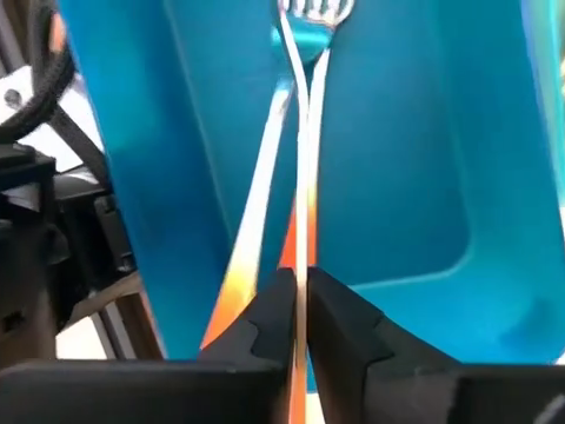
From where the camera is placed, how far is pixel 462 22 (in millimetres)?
141

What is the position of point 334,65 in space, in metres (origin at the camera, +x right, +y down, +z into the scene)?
(0.022, -0.064, 0.167)

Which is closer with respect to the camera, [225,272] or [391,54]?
[391,54]

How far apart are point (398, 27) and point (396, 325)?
5.21 inches

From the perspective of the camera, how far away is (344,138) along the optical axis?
17.2 centimetres

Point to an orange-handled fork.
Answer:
(303, 177)

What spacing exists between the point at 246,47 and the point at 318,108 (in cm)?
4.3

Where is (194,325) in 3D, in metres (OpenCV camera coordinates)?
(-0.036, 0.046, 0.152)

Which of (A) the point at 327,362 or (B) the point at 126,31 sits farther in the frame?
(B) the point at 126,31

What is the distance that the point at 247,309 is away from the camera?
7.6cm

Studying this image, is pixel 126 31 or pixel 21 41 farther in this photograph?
pixel 21 41

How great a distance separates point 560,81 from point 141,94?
0.533 feet

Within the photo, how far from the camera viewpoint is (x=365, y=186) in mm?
174

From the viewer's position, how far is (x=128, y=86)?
0.480ft

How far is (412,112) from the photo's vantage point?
0.16 m

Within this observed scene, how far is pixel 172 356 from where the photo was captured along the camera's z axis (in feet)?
0.44

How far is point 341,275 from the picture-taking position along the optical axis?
185 mm

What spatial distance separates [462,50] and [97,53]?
13.4 cm
